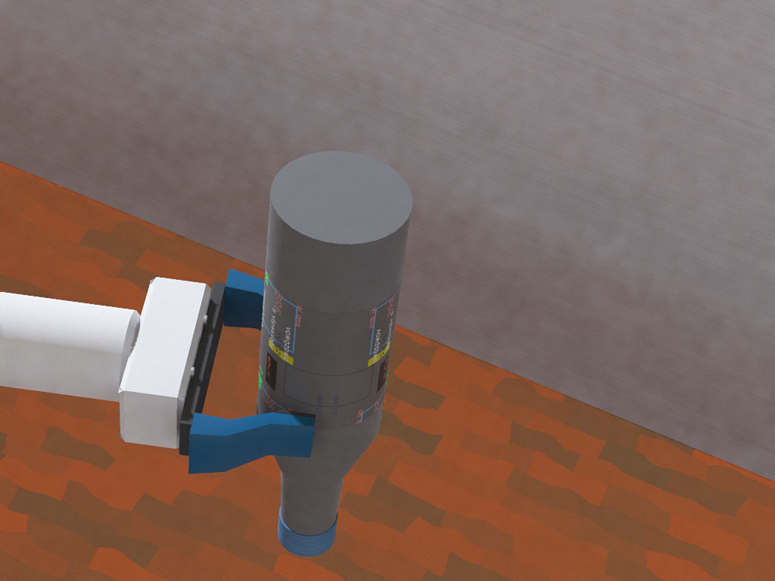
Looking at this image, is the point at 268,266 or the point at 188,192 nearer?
the point at 268,266

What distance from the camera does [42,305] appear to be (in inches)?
29.45

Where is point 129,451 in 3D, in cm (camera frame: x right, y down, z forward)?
(-16.7, 10.4, 104.3)

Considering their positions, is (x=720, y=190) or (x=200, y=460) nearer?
(x=200, y=460)

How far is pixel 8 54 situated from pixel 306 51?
31.3 centimetres

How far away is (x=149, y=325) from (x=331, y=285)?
0.12 m

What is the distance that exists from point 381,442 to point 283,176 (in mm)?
397

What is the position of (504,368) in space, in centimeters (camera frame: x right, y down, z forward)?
(10.1, 6.7, 139.5)

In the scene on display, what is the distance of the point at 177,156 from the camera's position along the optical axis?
1.33 metres

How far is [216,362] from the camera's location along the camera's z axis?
1076mm

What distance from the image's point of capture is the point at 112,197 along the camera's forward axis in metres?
1.45

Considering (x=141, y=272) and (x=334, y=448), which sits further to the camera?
(x=141, y=272)

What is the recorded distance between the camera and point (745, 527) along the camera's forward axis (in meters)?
1.03

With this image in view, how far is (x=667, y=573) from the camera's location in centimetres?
101.6

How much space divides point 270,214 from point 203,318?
3.96 inches

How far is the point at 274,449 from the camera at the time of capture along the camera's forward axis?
736 millimetres

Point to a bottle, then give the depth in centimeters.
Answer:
(329, 323), 69.0 centimeters

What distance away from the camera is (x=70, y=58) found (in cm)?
127.4
